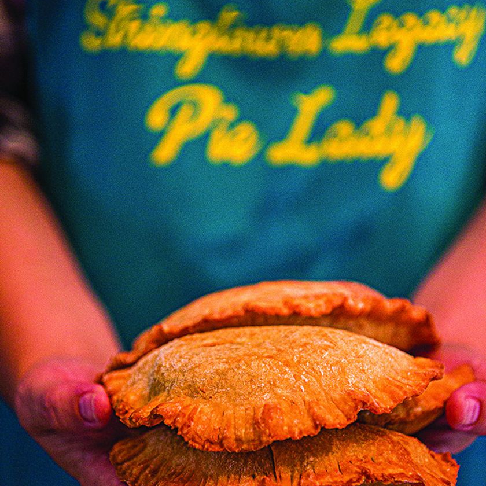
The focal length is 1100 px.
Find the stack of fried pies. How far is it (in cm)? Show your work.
Location: (282, 400)
Edges: (115, 409), (471, 380)
Apparent size = √((471 − 115)² + (409 − 380)²) = 357 px
Physical size ≈ 15.6 cm
Distance from the camera = focal length × physical size / apparent size = 1100 × 15.6 / 357 = 48.1 cm
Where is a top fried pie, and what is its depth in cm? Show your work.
Location: (264, 383)
Edges: (110, 396), (442, 371)
Apparent size = √((442 − 110)² + (396 − 371)²) = 333 px
Physical size ≈ 14.4 cm
Distance from the camera = focal length × physical size / apparent size = 1100 × 14.4 / 333 = 47.6 cm
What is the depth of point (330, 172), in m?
0.671
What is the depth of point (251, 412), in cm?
45.8
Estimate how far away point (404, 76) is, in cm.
66.8
